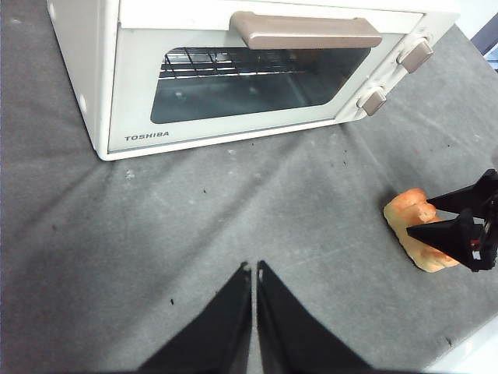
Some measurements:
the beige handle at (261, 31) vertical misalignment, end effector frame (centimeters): 9 up
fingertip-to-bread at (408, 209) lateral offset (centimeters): 19 right
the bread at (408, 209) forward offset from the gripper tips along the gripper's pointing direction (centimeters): 29
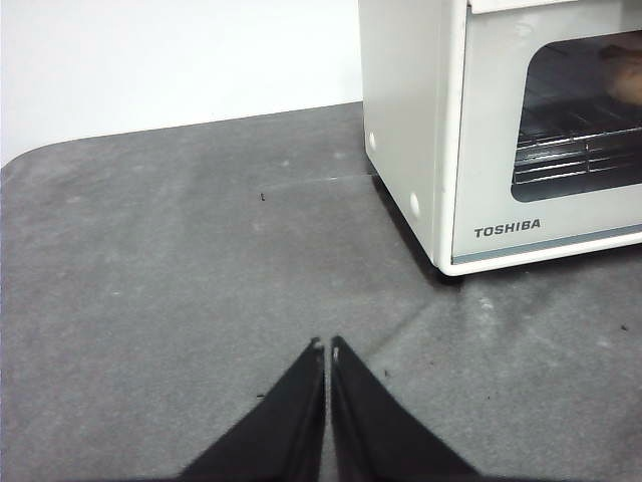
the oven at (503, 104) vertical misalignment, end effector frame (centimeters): 6 up
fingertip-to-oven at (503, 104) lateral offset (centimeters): 9 right
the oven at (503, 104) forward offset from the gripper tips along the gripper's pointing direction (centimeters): 13
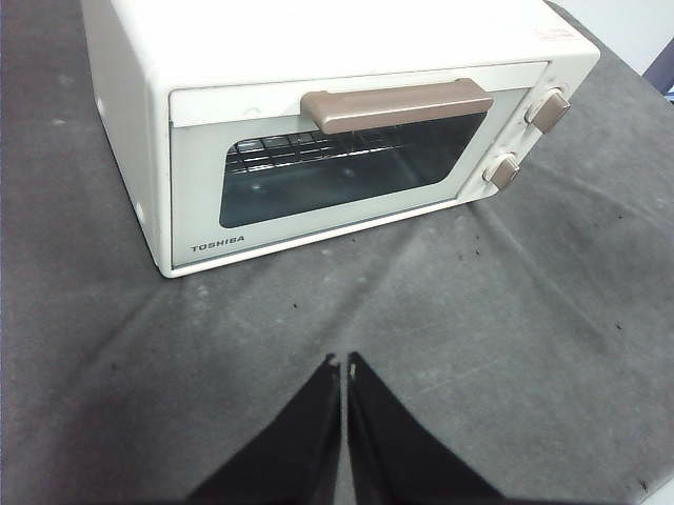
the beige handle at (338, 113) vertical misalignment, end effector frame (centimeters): 5 up
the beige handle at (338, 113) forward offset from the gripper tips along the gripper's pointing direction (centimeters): 17
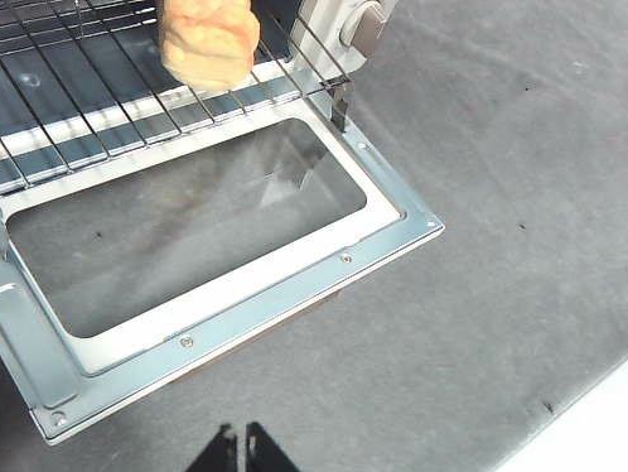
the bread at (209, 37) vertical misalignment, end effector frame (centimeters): 10 up
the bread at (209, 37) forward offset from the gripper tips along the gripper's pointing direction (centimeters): 23
